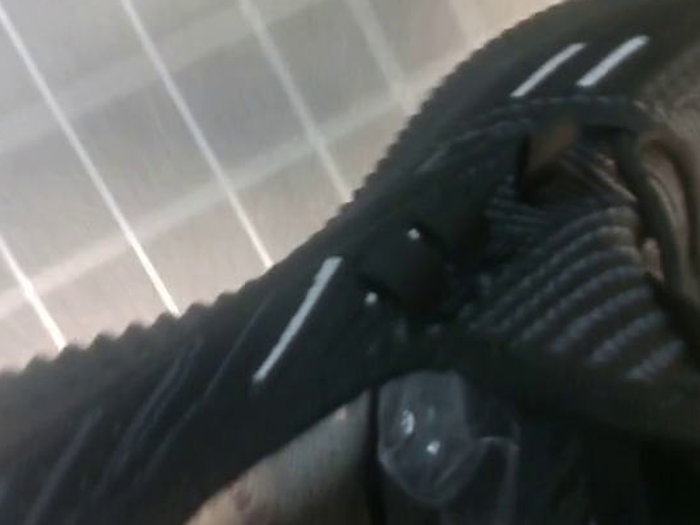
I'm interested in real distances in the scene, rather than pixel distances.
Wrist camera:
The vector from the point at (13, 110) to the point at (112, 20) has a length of 0.048 meters.
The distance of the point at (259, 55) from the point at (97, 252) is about 0.096 meters.
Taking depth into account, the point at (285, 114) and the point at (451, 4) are 0.082 meters apart.
